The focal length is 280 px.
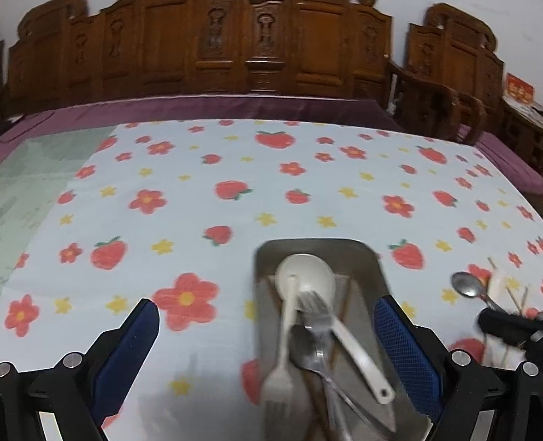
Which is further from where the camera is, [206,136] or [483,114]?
[483,114]

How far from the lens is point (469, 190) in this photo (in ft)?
1.61

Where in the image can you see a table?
[14, 232]

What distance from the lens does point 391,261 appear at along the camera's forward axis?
0.33m

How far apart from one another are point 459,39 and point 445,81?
27.6cm

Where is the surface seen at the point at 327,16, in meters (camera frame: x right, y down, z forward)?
(0.255, -0.915, 1.016)

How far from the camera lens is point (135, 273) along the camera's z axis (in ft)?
0.96

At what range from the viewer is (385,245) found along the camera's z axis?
35.4 centimetres

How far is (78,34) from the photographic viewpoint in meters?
0.93

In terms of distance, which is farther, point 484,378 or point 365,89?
point 365,89

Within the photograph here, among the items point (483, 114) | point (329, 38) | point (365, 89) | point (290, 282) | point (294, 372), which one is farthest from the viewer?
point (365, 89)

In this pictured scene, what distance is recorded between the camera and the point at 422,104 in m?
0.87

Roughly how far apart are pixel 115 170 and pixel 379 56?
48.37 inches

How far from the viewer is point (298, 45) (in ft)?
3.55

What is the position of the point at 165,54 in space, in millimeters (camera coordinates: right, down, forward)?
(-474, -752, 1058)

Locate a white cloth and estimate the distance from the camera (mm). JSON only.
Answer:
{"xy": [314, 185], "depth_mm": 443}

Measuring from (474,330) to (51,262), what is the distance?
1.748ft

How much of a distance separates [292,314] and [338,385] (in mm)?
79

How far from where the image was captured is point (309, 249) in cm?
28.6
